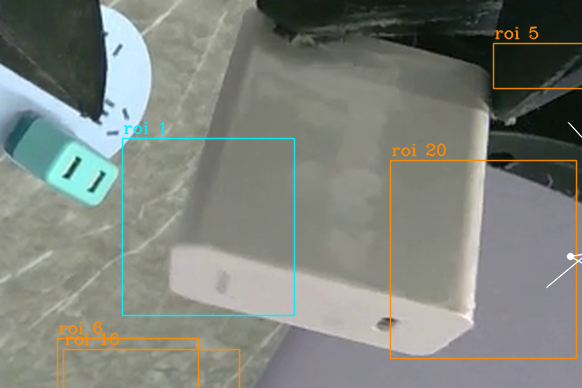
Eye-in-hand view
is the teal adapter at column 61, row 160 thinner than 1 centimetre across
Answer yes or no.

No.

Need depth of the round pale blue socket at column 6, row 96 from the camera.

Approx. 36 centimetres.

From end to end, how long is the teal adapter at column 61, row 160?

Approx. 6 centimetres.

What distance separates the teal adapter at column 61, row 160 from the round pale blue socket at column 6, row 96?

Approx. 5 centimetres.

